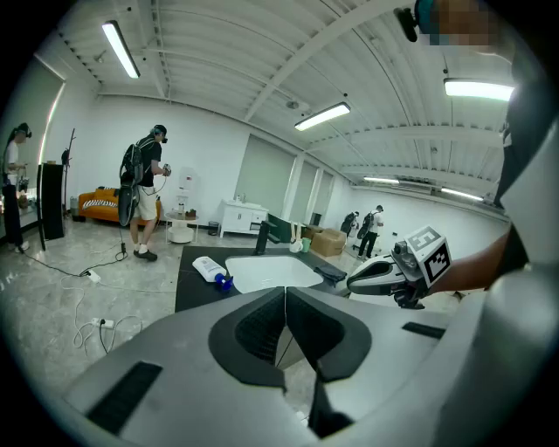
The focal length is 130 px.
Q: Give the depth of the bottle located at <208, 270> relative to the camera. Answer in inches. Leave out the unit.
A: 14.9
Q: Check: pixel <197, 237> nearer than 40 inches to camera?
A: No
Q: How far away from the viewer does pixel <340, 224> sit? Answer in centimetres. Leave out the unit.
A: 549.3
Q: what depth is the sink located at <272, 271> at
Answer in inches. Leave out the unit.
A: 24.4
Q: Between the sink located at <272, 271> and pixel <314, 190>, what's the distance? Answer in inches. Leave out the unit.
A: 167.9
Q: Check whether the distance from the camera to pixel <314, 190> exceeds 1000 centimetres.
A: No
